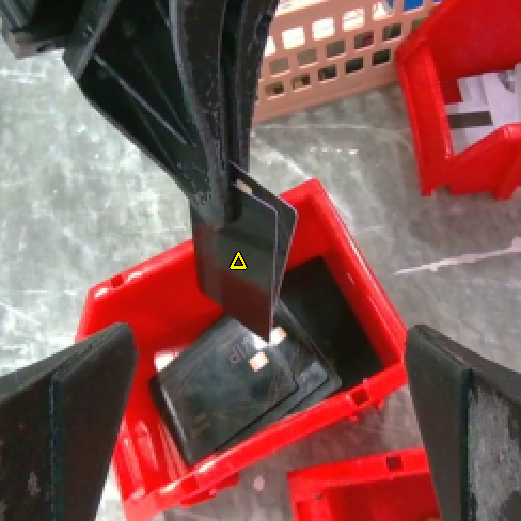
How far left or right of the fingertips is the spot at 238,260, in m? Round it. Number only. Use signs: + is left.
0.02

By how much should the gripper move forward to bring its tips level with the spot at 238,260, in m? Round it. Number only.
0.06

